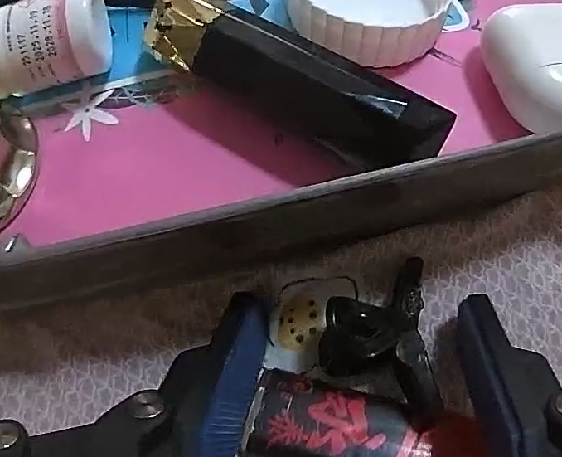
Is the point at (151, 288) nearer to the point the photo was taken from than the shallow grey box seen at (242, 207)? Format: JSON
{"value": false}
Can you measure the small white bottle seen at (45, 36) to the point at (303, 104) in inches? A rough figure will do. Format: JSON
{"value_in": 3}
